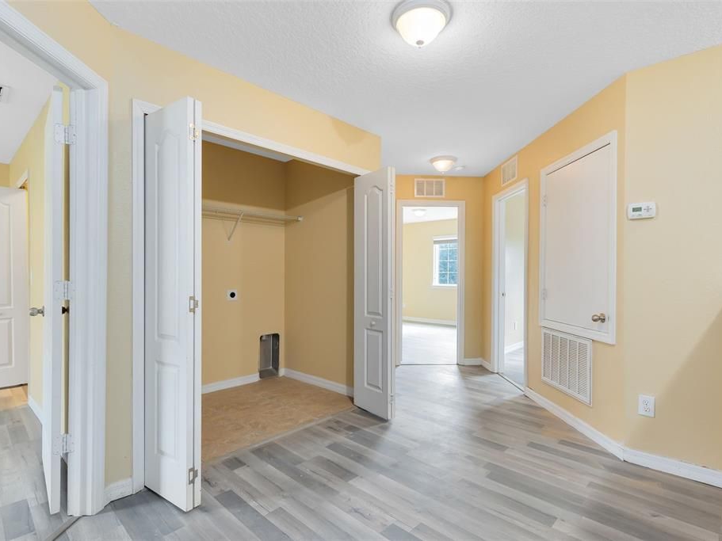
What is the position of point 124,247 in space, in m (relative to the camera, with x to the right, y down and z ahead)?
(-1.33, -0.13, 2.07)

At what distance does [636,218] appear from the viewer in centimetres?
249

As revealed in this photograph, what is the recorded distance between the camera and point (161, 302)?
2059 mm

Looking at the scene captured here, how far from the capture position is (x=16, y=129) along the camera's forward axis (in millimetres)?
3339

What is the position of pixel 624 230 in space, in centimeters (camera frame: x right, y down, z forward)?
(183, -28, 255)

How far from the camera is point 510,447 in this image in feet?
8.87

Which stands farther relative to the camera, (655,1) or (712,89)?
(712,89)

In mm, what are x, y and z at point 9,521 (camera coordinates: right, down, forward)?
(-1802, 1287, 1900)

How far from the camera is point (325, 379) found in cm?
414

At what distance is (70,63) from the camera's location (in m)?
1.75

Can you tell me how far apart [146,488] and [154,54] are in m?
2.56

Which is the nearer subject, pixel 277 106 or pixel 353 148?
pixel 277 106

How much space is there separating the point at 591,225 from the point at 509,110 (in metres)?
1.16

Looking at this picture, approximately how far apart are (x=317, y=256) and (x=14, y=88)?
109 inches

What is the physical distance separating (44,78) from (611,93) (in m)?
3.94

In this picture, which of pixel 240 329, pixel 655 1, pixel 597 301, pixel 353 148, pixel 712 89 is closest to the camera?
pixel 655 1

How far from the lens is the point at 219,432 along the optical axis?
2940 mm

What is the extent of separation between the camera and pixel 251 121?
2.70 m

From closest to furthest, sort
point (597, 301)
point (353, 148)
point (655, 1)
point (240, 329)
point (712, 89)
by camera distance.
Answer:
1. point (655, 1)
2. point (712, 89)
3. point (597, 301)
4. point (353, 148)
5. point (240, 329)

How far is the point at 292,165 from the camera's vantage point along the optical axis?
455cm

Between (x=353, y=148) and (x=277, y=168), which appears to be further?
(x=277, y=168)

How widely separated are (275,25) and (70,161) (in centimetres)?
130

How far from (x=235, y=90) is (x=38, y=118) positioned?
1838 millimetres
